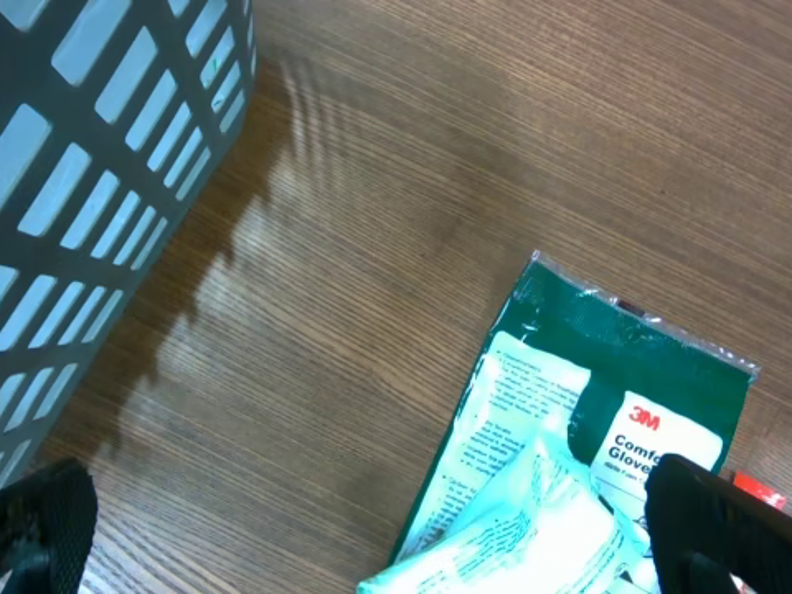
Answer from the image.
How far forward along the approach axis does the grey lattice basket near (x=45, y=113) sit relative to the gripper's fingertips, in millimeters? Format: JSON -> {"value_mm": 55}
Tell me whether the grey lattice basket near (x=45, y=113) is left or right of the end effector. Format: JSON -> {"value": "left"}
